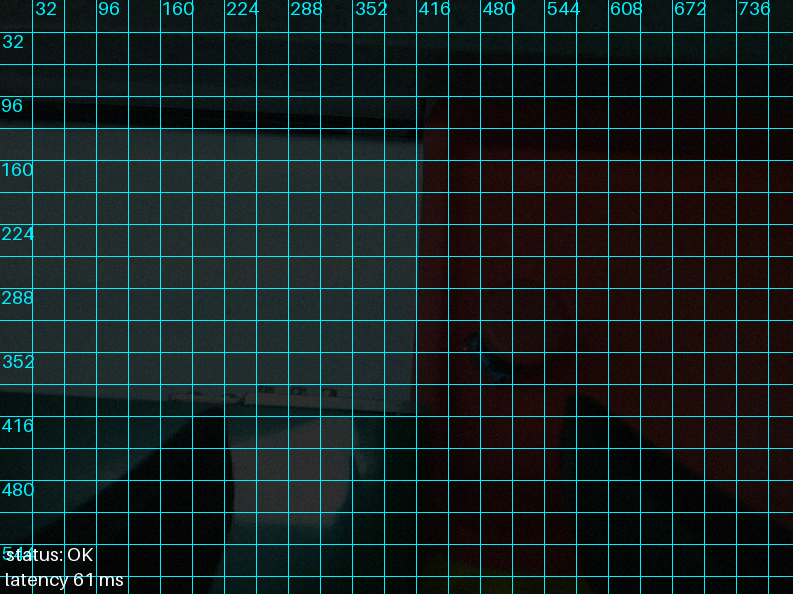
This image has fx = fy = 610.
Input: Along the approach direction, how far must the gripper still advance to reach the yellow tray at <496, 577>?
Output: About 11.2 cm.
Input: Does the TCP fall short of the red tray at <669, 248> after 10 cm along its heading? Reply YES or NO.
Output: YES.
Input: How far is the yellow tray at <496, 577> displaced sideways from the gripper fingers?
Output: 4.2 cm right.
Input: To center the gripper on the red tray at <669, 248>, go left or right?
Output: Right.
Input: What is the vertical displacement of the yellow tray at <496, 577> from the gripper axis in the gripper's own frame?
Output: 14.7 cm down.
